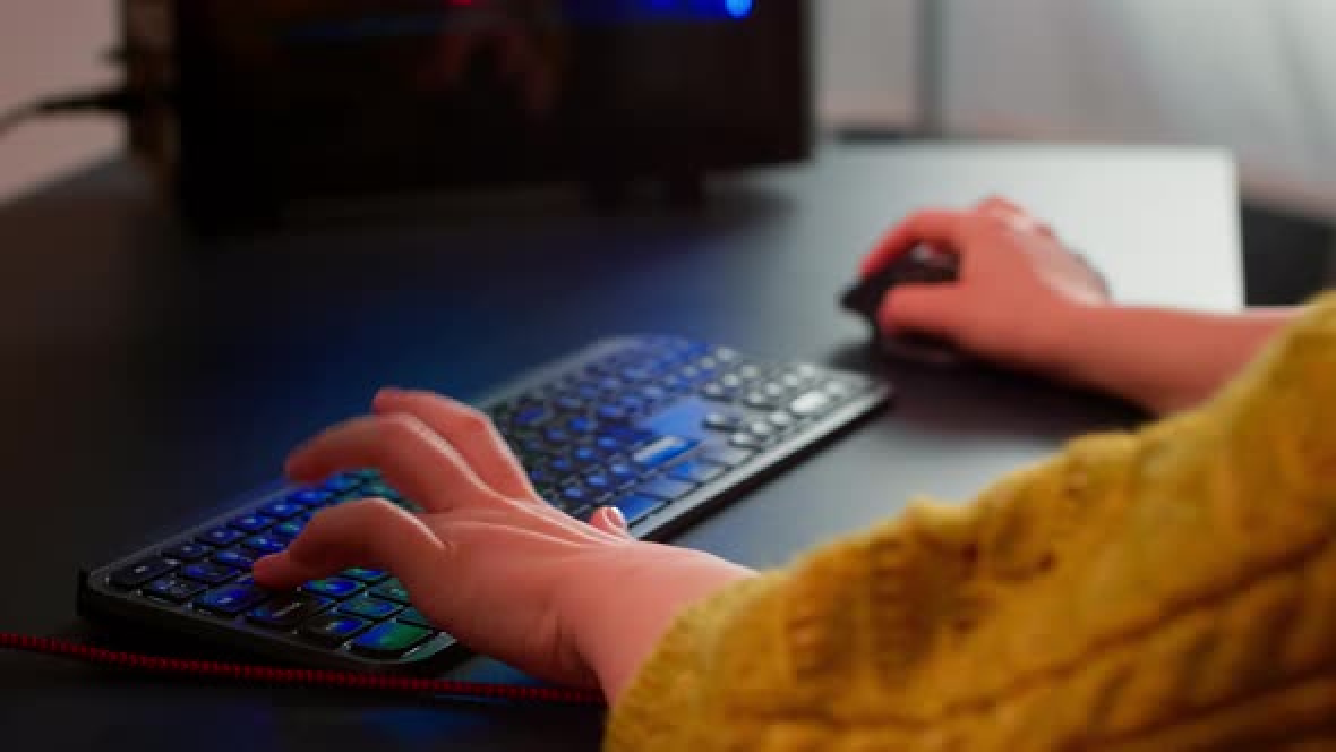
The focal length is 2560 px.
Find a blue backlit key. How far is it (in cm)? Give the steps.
Pixel: (286, 610)
Opposite edges: (247, 619), (329, 603)
Span in the image = √((329 − 247)² + (619 − 603)²) = 84 px
Real span ≈ 2.6 cm
Distance from the camera = focal length × real span / span in the image = 2560 × 2.6 / 84 = 79.2 cm
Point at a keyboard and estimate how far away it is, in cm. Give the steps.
Pixel: (576, 465)
Opposite edges: (87, 614), (881, 383)
Span in the image = √((881 − 87)² + (614 − 383)²) = 827 px
Real span ≈ 29.4 cm
Distance from the camera = focal length × real span / span in the image = 2560 × 29.4 / 827 = 91.0 cm
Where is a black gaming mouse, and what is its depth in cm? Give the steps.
Pixel: (902, 275)
Opposite edges: (902, 254), (911, 359)
Span in the image = √((911 − 902)² + (359 − 254)²) = 105 px
Real span ≈ 4.6 cm
Distance from the camera = focal length × real span / span in the image = 2560 × 4.6 / 105 = 112.2 cm
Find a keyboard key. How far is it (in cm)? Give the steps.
Pixel: (390, 639)
Opposite edges: (354, 646), (431, 633)
Span in the image = √((431 − 354)² + (646 − 633)²) = 78 px
Real span ≈ 2.4 cm
Distance from the camera = focal length × real span / span in the image = 2560 × 2.4 / 78 = 78.8 cm
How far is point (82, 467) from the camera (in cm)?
96.8
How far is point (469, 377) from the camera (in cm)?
107.4
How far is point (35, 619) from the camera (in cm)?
82.9
